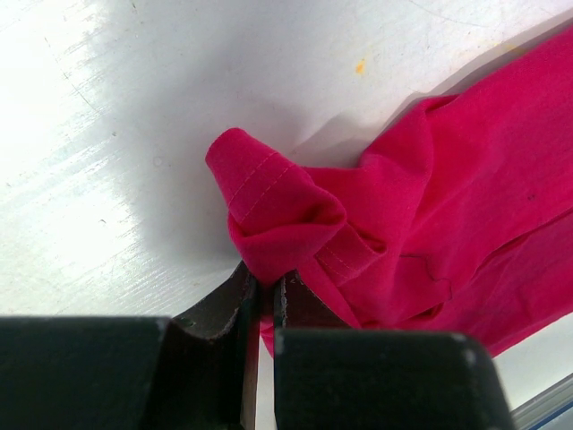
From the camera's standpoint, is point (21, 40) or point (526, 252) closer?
point (21, 40)

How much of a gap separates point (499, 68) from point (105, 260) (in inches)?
6.83

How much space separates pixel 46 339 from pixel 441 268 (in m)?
0.182

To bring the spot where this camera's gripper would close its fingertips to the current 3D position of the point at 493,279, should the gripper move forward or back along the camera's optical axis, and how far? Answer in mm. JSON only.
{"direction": "forward", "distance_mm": 59}

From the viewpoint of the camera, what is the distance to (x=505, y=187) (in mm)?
172

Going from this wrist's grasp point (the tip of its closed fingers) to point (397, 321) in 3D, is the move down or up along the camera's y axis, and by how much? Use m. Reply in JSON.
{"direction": "down", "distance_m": 0.038}

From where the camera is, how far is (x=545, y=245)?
206 millimetres

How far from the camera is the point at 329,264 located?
0.149m

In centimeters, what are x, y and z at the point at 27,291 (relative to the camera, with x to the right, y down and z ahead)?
(-9.4, 2.7, 12.7)

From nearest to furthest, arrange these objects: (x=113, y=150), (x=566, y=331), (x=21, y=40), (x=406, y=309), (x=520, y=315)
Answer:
(x=21, y=40)
(x=113, y=150)
(x=406, y=309)
(x=520, y=315)
(x=566, y=331)

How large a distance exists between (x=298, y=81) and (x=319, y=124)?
0.018m

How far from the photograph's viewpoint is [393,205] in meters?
0.138

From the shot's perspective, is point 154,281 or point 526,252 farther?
point 526,252

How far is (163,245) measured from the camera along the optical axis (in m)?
0.135

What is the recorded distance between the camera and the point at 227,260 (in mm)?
148

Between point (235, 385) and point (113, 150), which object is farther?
point (113, 150)

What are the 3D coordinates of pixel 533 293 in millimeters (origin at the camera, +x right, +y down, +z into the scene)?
(164, 50, 229)

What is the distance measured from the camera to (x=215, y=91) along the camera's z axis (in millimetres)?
112

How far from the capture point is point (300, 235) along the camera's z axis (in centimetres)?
11.9

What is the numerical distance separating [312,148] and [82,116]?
0.077 metres

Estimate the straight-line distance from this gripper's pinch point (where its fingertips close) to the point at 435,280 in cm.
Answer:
9.3

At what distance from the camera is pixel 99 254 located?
128mm

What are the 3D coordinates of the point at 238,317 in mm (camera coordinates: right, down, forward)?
(-11, 23, 80)

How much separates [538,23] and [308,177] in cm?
11.4

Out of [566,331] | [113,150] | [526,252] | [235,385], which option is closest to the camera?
[235,385]

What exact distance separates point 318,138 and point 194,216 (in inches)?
2.18

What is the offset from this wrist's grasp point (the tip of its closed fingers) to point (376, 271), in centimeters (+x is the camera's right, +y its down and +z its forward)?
(4.7, 0.7, 0.7)
